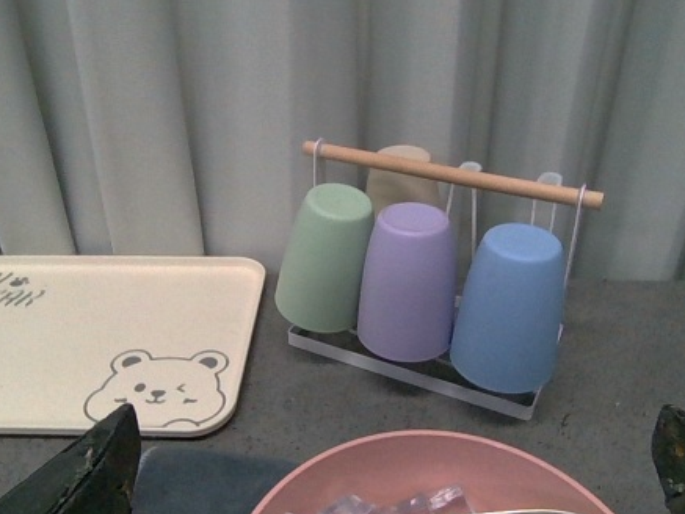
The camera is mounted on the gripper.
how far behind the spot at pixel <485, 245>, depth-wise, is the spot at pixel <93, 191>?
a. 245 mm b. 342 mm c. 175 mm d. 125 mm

a

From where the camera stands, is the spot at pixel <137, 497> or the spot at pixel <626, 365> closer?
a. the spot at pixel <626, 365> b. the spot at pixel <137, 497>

b

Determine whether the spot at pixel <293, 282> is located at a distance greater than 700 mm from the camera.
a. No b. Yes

a

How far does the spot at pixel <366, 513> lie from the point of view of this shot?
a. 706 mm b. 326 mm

b

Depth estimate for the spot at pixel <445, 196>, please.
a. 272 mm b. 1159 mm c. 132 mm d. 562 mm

d

